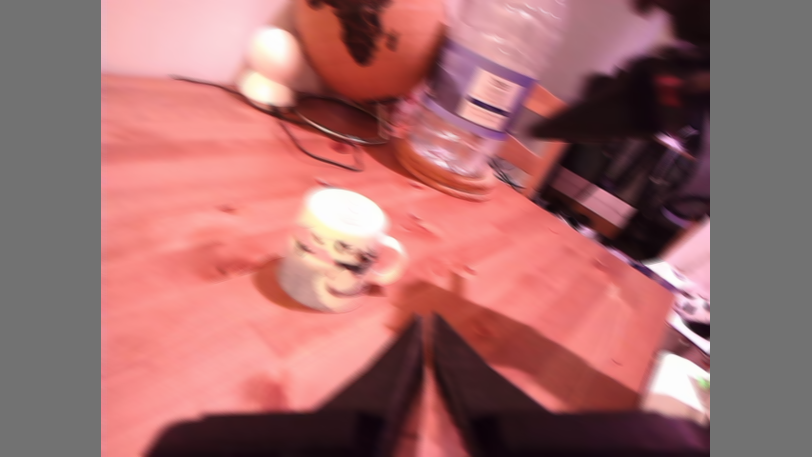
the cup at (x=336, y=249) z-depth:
348 mm
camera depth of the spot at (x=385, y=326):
394 mm
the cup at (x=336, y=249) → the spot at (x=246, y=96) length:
464 mm
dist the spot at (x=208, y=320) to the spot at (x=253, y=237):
118 mm
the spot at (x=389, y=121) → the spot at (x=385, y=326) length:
571 mm
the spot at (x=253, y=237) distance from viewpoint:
425 mm
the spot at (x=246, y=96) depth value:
691 mm
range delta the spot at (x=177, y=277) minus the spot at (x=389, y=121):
-522 mm
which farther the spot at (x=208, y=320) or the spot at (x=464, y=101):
the spot at (x=464, y=101)
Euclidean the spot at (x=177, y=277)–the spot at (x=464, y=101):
457 mm
